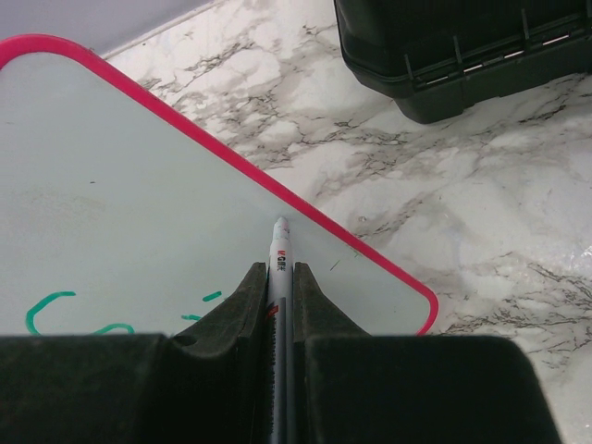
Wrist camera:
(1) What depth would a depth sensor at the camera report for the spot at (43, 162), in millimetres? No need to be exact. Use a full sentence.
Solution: By my estimate, the spot at (43, 162) is 145 mm from the camera.
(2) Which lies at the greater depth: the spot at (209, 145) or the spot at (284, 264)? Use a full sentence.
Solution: Comparing how far the spot at (209, 145) and the spot at (284, 264) are from the camera, the farther is the spot at (209, 145).
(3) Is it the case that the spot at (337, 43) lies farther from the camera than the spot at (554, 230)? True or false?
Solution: True
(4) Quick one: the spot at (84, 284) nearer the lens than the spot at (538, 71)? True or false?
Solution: True
